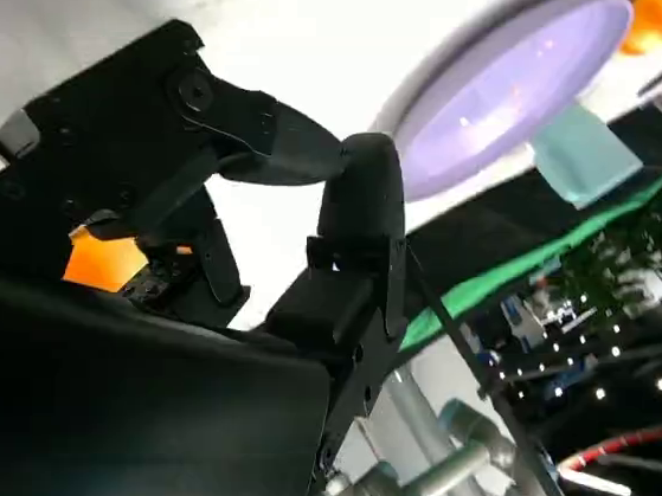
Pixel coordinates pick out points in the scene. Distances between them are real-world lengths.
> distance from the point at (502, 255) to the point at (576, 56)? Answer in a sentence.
The real-world distance between the point at (502, 255) and the point at (576, 56) is approximately 0.664m.
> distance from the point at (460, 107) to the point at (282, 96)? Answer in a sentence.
The real-world distance between the point at (460, 107) and the point at (282, 96) is approximately 0.171m.
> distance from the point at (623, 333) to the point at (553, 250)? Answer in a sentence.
The real-world distance between the point at (623, 333) and the point at (553, 250) is approximately 4.523m.
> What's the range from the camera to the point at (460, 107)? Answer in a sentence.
The point at (460, 107) lies at roughly 0.338m from the camera.
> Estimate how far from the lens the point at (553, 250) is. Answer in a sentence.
Looking through the camera, the point at (553, 250) is about 1.059m away.
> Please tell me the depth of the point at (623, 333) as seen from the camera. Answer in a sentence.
The point at (623, 333) has a depth from the camera of 4.720m.
